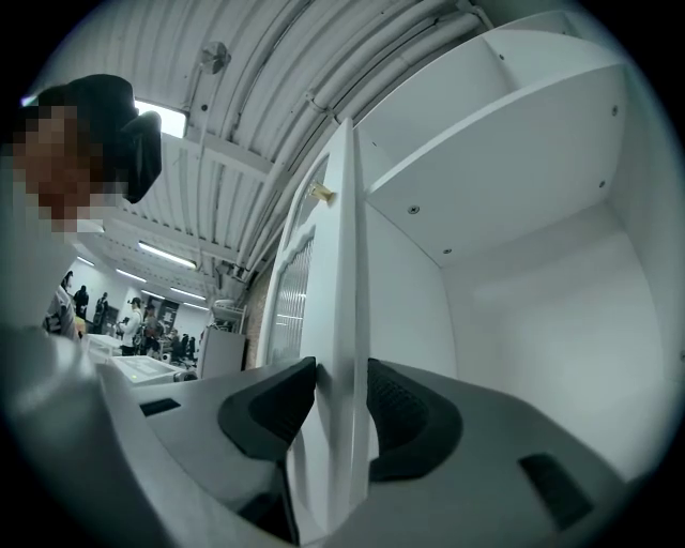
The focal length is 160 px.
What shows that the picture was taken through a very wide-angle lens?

Curved distortion and dark rounded corners

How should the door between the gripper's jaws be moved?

Swing it gently on its hinges

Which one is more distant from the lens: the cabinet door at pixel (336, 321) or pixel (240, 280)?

Pixel (240, 280)

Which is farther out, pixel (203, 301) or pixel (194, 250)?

Pixel (203, 301)

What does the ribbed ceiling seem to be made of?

It seems to be made of corrugated metal panels painted white.

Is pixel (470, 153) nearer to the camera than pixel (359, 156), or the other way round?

Pixel (470, 153)

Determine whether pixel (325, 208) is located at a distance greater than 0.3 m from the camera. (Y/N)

N

